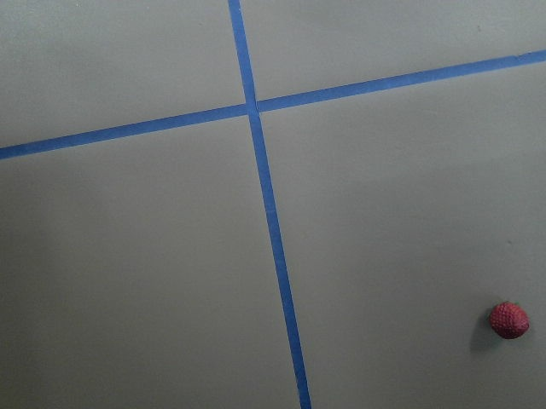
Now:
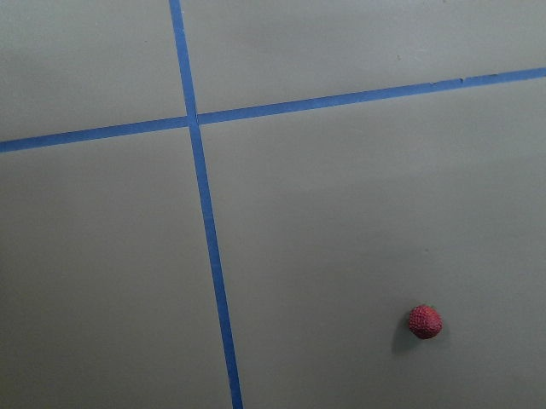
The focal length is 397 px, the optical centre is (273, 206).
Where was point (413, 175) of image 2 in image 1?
[495, 159]
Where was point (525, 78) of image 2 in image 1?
out of view
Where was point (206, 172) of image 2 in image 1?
[268, 163]
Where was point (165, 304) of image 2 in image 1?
[229, 303]
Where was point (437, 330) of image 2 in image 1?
[524, 329]
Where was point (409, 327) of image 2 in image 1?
[492, 326]
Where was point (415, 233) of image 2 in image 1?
[497, 224]
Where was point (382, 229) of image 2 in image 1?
[460, 220]
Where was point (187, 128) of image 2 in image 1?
[246, 116]
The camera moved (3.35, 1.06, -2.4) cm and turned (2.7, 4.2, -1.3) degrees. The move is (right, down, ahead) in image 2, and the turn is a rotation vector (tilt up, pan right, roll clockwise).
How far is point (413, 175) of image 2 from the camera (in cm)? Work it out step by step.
Same point in image 1: (495, 159)
Lens distortion: small
Corrected for the turn = (495, 159) rotated by (-2.7, -4.2, 1.3) degrees = (458, 184)
Shift in x = 458 − 413 = 45 px
Pixels from centre = 458 − 273 = 185 px
Depth = (focal length × move right − pixels from centre × move ahead) ÷ shift = (397 × 3.35 − 185 × (-2.4)) ÷ 45 = (1329.95 − (-444)) ÷ 45 = 1773.95 ÷ 45 = 39.4 cm
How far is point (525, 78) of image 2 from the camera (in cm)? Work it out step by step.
Same point in image 1: out of view, so can't triangulate
Depth ≈ 39.2 cm
